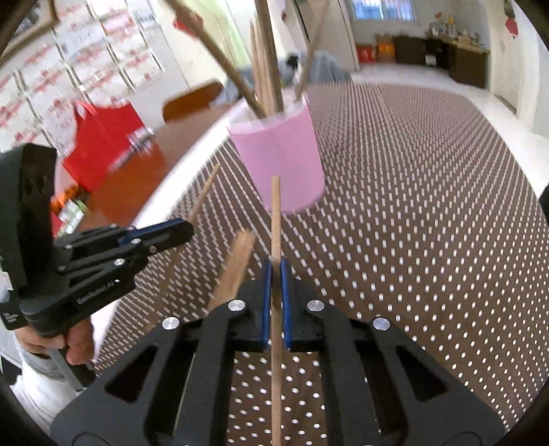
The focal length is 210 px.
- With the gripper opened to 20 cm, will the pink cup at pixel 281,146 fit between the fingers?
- Yes
